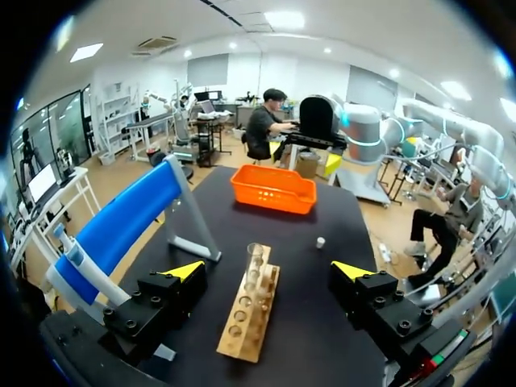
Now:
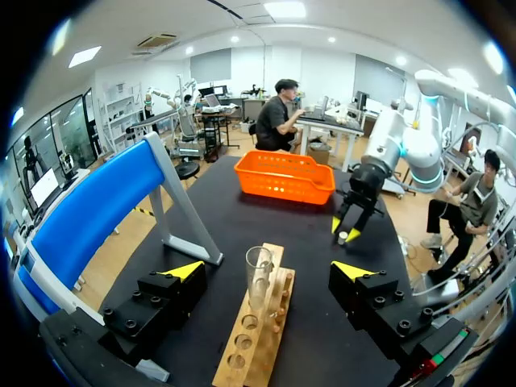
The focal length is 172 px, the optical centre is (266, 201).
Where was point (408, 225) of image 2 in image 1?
[392, 233]
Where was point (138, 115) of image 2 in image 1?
[133, 116]
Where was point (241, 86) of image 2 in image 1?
[236, 92]
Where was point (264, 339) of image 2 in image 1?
[254, 320]
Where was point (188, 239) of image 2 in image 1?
[191, 240]
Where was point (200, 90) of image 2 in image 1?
[195, 94]
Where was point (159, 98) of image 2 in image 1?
[156, 101]
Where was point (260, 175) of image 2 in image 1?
[252, 187]
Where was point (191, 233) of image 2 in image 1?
[194, 233]
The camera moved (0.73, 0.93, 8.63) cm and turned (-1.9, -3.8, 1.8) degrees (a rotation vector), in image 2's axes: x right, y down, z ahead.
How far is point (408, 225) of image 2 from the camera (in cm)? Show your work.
In image 1: (392, 233)
Lens distortion: too large to triangulate
Estimated depth ≈ 143.9 cm
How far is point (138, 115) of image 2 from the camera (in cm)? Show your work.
In image 1: (133, 116)
Lens distortion: too large to triangulate
Estimated depth ≈ 327.3 cm
